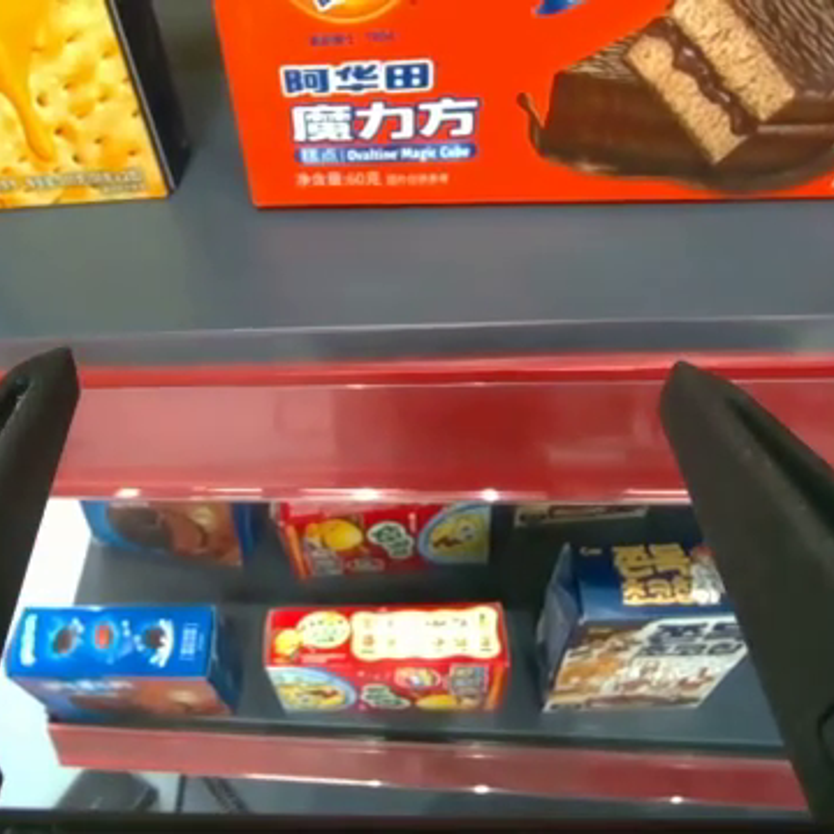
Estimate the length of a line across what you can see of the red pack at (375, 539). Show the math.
Real span ≈ 14.7 cm
Edges: (283, 539), (487, 539)
Span in pixels = 487 - 283 = 204 px
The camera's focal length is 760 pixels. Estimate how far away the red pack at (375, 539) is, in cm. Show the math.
Depth = focal length · real span / span in pixels = 760 · 14.7 / 204 = 54.8 cm
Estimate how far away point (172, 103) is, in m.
0.232
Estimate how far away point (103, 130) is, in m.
0.216
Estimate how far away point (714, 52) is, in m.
0.187
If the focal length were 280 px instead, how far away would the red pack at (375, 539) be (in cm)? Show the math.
Depth = focal length · real span / span in pixels = 280 · 14.7 / 204 = 20.2 cm
